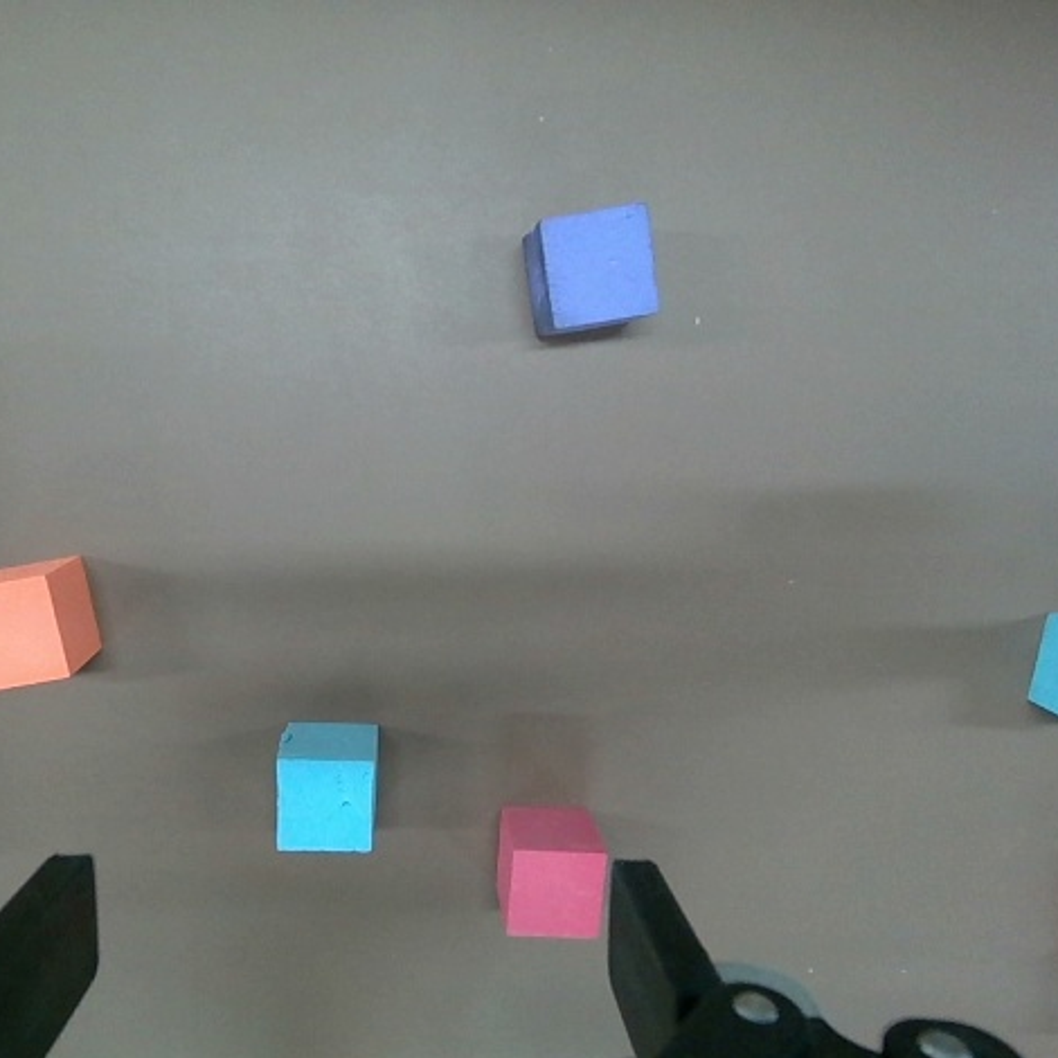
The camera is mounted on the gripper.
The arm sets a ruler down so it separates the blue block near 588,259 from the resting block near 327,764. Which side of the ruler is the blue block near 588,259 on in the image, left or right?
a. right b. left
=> a. right
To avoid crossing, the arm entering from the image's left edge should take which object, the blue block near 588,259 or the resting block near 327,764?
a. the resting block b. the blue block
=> a. the resting block
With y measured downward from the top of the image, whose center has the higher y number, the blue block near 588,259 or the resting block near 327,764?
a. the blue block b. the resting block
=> b. the resting block
